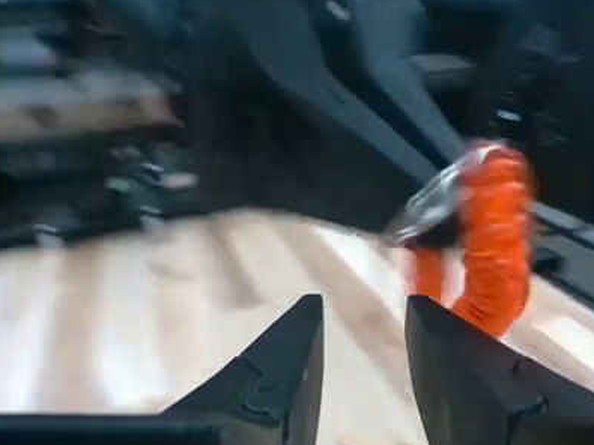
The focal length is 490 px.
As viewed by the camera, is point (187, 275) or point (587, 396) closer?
point (587, 396)

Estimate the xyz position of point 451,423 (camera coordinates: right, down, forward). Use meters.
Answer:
(0.025, 0.033, 0.078)

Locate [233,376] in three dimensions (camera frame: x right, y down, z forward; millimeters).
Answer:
(-9, 22, 68)

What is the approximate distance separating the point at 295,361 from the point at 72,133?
0.097 m

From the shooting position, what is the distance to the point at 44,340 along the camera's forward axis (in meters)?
0.388

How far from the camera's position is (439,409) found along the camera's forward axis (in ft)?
0.272

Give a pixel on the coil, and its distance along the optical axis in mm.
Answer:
(487, 245), 93 mm

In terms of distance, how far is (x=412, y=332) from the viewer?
99 mm

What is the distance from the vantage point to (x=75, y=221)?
560 millimetres

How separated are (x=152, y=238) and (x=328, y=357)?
11.29 inches

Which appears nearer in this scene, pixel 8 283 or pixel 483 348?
pixel 483 348

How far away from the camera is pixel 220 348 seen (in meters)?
0.362

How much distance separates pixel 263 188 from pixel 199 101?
28mm

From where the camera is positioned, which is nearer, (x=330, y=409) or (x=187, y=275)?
(x=330, y=409)

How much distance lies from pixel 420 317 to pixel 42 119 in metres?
0.107

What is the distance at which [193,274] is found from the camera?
46.9 centimetres

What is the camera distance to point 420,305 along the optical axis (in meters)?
0.098

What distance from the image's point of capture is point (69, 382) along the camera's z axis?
13.31 inches
